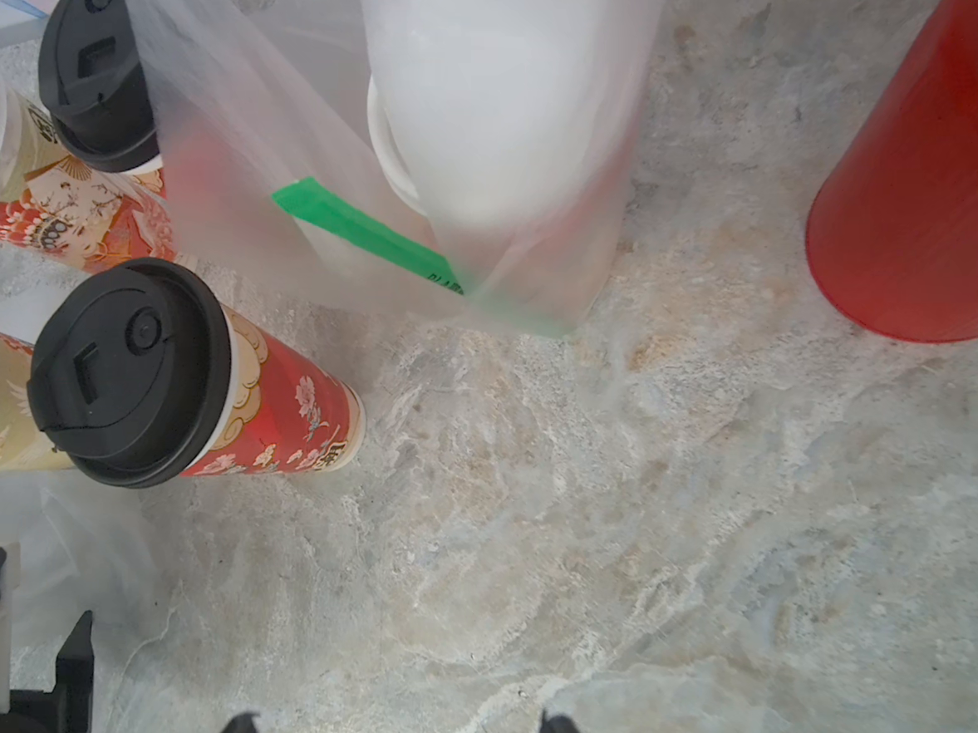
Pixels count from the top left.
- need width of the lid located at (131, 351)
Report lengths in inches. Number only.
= 3.3
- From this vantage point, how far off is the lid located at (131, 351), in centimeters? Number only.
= 21.9
